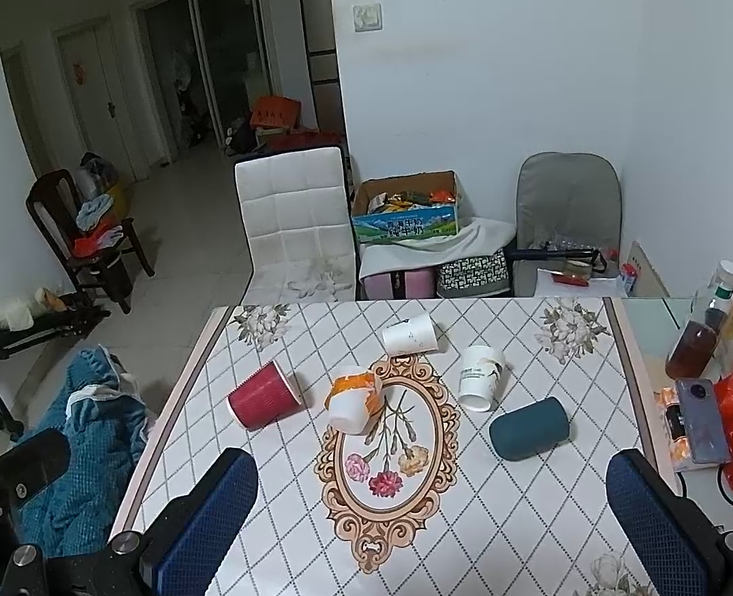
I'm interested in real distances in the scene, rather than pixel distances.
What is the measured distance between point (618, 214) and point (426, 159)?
73.2 cm

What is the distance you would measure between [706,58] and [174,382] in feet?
7.576

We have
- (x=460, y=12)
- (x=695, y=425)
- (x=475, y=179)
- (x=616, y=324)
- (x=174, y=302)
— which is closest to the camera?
(x=695, y=425)

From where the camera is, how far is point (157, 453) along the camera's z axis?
67.2cm

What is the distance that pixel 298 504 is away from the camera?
57.6 cm

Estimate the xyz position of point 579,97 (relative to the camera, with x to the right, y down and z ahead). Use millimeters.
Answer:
(683, -695, 1164)

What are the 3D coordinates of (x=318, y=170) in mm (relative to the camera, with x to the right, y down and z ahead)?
(-173, -435, 1392)

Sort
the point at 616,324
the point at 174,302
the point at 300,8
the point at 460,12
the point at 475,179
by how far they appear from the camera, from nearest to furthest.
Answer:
the point at 616,324 → the point at 460,12 → the point at 475,179 → the point at 174,302 → the point at 300,8

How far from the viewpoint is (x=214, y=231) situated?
2.915 m

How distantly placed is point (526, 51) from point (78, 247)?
2540mm

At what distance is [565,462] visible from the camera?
21.64 inches

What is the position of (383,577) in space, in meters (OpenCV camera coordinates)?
(0.010, 0.370, 0.469)

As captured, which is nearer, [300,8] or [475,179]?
[475,179]

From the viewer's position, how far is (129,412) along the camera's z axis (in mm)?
1118

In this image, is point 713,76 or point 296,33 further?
point 296,33

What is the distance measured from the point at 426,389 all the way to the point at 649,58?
3.952 ft

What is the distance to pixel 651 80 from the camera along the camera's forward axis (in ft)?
3.098

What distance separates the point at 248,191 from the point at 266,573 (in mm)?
1257

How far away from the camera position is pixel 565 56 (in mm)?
1089

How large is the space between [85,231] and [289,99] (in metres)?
2.497

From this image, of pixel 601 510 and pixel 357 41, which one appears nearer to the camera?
pixel 601 510

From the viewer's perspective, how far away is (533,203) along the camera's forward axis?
138.6cm

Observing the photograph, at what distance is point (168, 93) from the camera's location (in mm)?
4263
